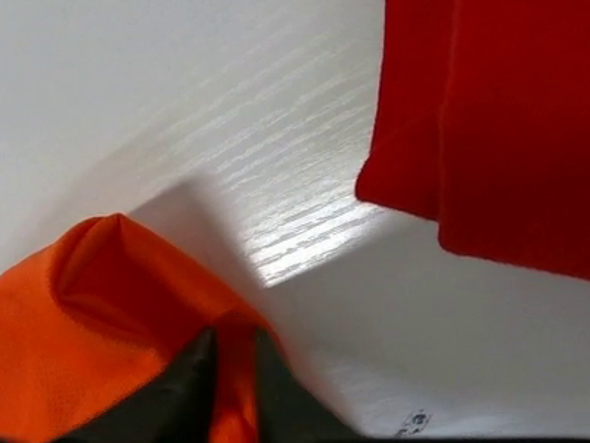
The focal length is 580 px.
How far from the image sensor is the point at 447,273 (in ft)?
0.449

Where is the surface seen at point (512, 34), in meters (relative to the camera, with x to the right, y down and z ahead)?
(0.030, -0.026, 0.084)

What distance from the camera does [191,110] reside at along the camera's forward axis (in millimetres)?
154

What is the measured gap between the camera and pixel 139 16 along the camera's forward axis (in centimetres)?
15.6

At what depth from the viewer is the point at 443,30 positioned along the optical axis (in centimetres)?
11.7

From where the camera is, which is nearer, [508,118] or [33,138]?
[508,118]

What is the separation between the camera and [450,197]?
0.307ft

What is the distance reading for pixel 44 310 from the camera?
145 mm

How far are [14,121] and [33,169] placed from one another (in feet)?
0.052

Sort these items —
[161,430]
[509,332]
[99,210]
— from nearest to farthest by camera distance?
[161,430] → [509,332] → [99,210]

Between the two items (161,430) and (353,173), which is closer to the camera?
(161,430)

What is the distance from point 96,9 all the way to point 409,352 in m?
0.124

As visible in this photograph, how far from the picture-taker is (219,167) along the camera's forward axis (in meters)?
0.154

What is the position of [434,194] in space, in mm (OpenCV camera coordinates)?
(25, -5, 105)

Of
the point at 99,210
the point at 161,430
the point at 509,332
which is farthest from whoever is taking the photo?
the point at 99,210

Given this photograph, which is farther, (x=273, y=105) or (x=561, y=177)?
(x=273, y=105)

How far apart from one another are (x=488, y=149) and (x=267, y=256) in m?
0.076

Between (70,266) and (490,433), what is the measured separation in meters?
0.111

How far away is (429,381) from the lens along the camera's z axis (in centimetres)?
14.2

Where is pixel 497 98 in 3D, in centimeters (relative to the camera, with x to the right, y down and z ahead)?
(2.9, -1.7, 8.6)

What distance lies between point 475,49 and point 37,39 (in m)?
0.133

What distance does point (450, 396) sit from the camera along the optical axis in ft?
0.463

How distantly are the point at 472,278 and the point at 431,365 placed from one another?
0.024 metres
